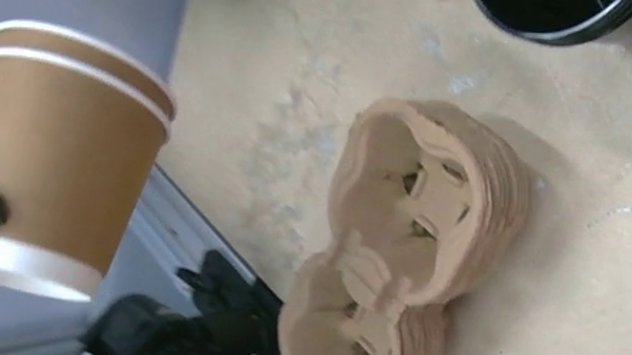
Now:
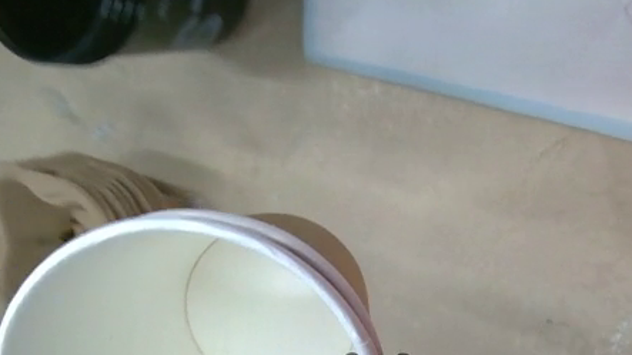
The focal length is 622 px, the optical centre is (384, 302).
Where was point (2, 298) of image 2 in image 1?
[328, 213]
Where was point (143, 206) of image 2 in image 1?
[512, 184]
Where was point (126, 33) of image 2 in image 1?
[611, 28]
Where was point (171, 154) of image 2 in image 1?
[531, 130]
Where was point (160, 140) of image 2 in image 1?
[524, 112]
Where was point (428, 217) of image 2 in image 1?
out of view
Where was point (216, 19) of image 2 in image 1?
out of view
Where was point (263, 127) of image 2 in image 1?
out of view
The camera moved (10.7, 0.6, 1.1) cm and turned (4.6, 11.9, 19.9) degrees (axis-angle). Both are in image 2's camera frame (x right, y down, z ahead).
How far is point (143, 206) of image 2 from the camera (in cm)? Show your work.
Same point in image 1: (512, 184)
Lens distortion: small
With the camera's turn undone = (512, 184) rotated by (-4.6, -11.9, -19.9) degrees = (345, 222)
Parallax in x = 345 - 143 = 202 px
Pixels from centre = 345 - 384 = -39 px
Depth = (focal length * move right - pixels from centre * move ahead) / parallax = (622 * 10.7 - (-39) * 1.1) / 202 = (6655.4 - (-42.9)) / 202 = 6698.3 / 202 = 33.2 cm
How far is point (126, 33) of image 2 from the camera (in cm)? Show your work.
Same point in image 1: (611, 28)
Lens distortion: small
With the camera's turn undone = (611, 28) rotated by (-4.6, -11.9, -19.9) degrees = (381, 59)
Parallax in x = 381 - 126 = 255 px
Pixels from centre = 381 - 384 = -3 px
Depth = (focal length * move right - pixels from centre * move ahead) / parallax = (622 * 10.7 - (-3) * 1.1) / 255 = (6655.4 - (-3.3)) / 255 = 6658.7 / 255 = 26.1 cm
